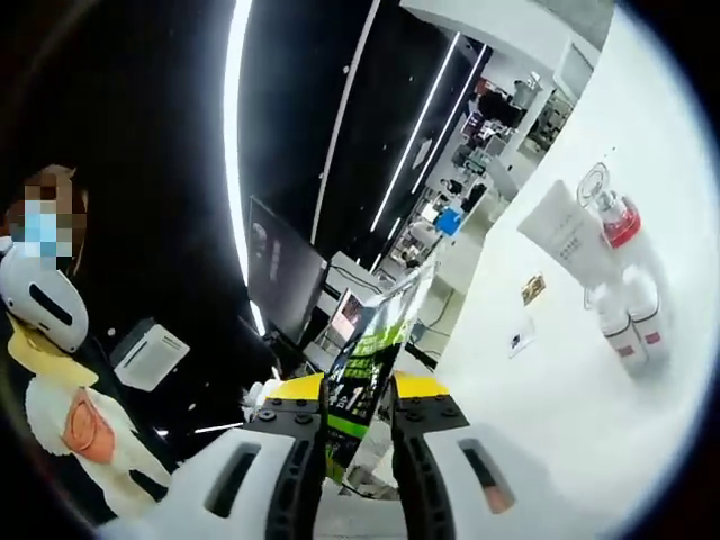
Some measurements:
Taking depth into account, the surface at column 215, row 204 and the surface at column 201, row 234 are 0.35 m apart.
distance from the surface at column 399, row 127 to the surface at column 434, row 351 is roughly 3.99 m
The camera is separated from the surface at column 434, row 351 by 2.94 m.
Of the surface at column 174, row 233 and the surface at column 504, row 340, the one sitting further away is the surface at column 174, row 233.
